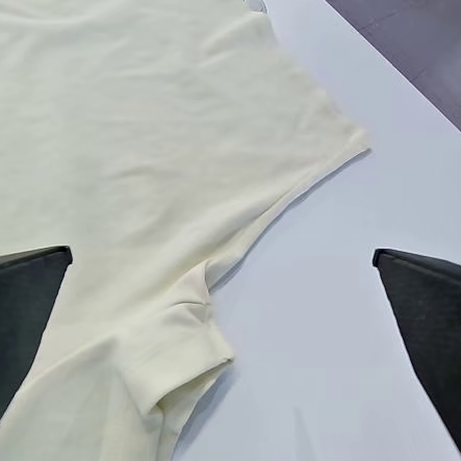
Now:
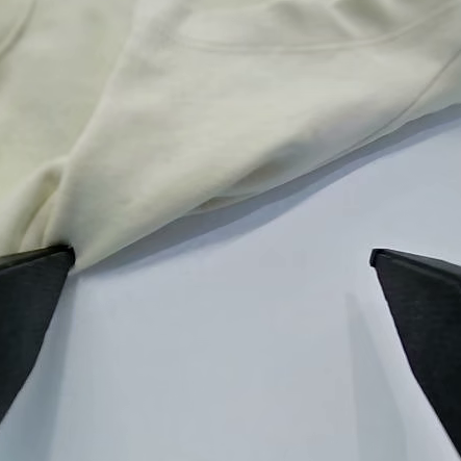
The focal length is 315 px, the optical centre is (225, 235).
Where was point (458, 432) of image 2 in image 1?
on the gripper
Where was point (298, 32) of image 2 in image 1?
out of view
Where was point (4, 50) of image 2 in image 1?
out of view
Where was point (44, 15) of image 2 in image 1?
out of view
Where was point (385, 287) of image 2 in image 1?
on the gripper
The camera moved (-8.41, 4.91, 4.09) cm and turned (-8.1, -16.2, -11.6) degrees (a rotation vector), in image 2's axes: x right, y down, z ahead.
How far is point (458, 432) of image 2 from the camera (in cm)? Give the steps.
In image 1: it moves with the camera, so can't triangulate
Depth by eye ≈ 6.8 cm
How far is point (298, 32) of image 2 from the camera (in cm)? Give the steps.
In image 1: out of view, so can't triangulate
Depth by eye ≈ 11.7 cm
